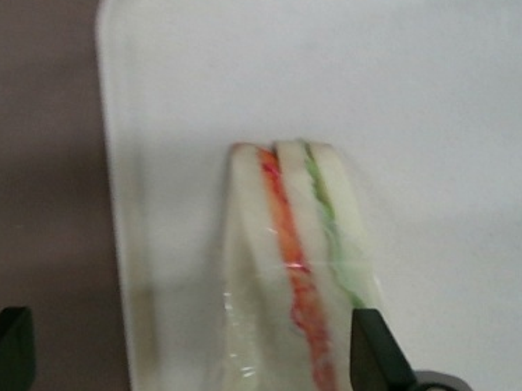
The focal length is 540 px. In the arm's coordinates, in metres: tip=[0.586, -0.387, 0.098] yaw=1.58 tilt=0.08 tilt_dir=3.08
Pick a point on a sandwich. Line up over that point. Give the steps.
Sandwich: at (289, 263)
Spot straight below the gripper: (209, 237)
Error right in the picture ~ 0.033 m
Error up in the picture ~ 0.001 m
Picture right, in the arm's axes = (cos(yaw), sin(yaw)) = (cos(1.58), sin(1.58)) = (-0.009, 1.000)
Picture up, in the arm's axes = (-sin(yaw), cos(yaw)) = (-1.000, -0.009)
Move = error right * picture right + error up * picture up = 0.033 * (-0.009, 1.000) + 0.001 * (-1.000, -0.009) = (-0.001, 0.033) m
Goal = tip + move = (0.586, -0.387) + (-0.001, 0.033) = (0.585, -0.354) m
Length of the move = sqrt((-0.001)**2 + 0.033**2) = 0.033 m
Lined up before moving (within 0.02 m)? 0.033 >= 0.02, so no
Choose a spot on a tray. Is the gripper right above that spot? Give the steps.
Tray: at (512, 151)
Spot straight below the gripper: (209, 237)
Error right in the picture ~ 0.143 m
Error up in the picture ~ 0.040 m
Picture right, in the arm's axes = (cos(yaw), sin(yaw)) = (cos(1.58), sin(1.58)) = (-0.009, 1.000)
Picture up, in the arm's axes = (-sin(yaw), cos(yaw)) = (-1.000, -0.009)
Move = error right * picture right + error up * picture up = 0.143 * (-0.009, 1.000) + 0.040 * (-1.000, -0.009) = (-0.041, 0.143) m
Goal = tip + move = (0.586, -0.387) + (-0.041, 0.143) = (0.545, -0.244) m
Length of the move = sqrt((-0.041)**2 + 0.143**2) = 0.149 m
Lined up (within 0.02 m)? 0.149 >= 0.02, so no
